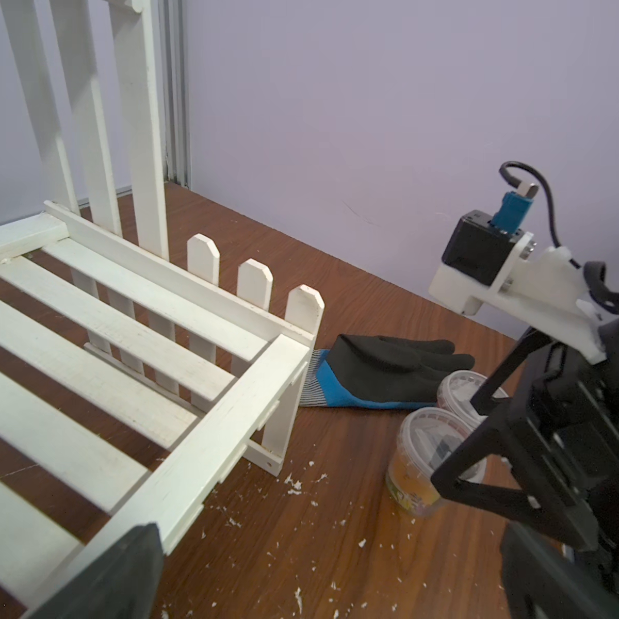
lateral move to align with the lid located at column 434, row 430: right by 10 cm
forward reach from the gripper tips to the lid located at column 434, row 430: 16 cm
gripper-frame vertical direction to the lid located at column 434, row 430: down
